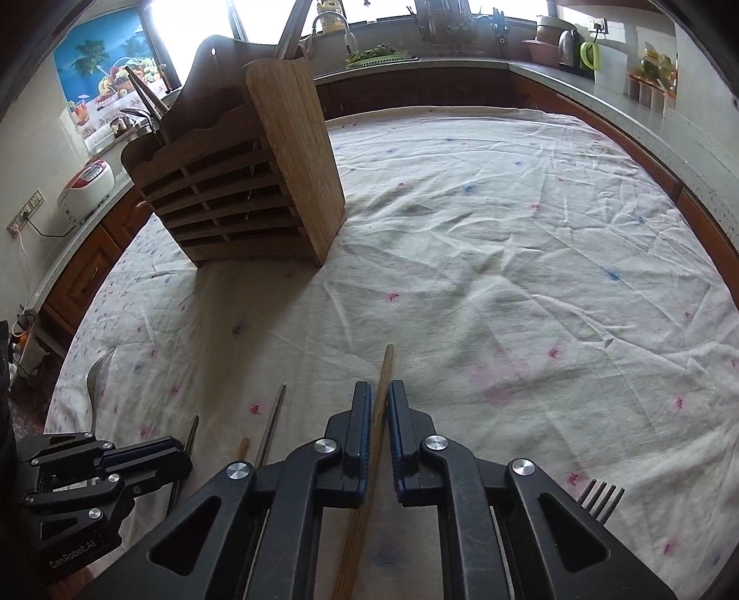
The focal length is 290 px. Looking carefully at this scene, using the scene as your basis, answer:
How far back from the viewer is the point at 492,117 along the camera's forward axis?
31.8 centimetres

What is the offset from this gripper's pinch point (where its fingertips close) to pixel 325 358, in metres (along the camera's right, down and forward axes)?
(-0.027, -0.014, 0.016)

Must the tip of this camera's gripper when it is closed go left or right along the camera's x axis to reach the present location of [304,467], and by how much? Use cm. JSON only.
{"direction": "left", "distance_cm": 2.0}

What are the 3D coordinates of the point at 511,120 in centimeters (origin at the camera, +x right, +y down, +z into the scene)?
(19.9, -28.7, 30.8)

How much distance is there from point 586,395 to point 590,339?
32 mm

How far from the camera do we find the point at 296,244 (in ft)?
0.585

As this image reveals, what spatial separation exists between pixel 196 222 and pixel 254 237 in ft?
0.182

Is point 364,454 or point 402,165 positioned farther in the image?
point 402,165

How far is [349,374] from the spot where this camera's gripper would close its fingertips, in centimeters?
1.8

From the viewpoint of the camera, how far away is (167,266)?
24.4 cm

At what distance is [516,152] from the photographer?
9.58 inches

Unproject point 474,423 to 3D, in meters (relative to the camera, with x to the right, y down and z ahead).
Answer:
(0.042, 0.046, 0.111)

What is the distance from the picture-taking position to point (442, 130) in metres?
0.302

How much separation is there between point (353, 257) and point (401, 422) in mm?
122

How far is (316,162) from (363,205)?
6.7 centimetres

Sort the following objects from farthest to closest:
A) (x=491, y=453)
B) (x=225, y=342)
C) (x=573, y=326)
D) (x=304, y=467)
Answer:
(x=225, y=342)
(x=573, y=326)
(x=491, y=453)
(x=304, y=467)

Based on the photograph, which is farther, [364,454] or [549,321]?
[549,321]

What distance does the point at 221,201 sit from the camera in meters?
0.158

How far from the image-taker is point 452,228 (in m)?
0.185

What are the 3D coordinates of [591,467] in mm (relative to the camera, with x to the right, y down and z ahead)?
(95, 67, 84)

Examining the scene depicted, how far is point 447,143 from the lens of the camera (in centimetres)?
27.5

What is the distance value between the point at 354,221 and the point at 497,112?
33.1cm

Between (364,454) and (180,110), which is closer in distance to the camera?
(364,454)

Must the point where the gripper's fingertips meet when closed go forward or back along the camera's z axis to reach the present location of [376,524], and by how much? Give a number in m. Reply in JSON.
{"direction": "back", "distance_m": 0.036}

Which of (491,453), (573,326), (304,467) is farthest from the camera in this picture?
(573,326)

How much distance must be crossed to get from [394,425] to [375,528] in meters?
0.050

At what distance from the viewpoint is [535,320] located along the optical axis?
5.24 inches
